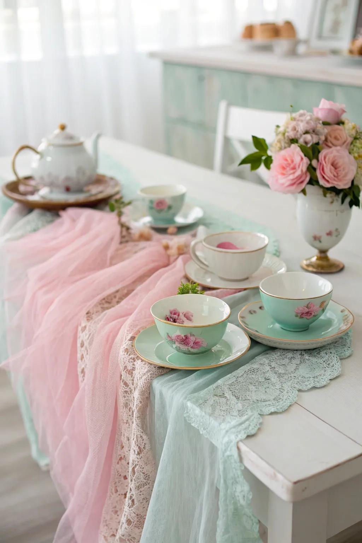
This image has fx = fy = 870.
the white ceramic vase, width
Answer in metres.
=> 0.08 m
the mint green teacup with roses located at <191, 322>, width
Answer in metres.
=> 0.10 m
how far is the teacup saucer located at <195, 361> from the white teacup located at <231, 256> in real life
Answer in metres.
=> 0.25 m
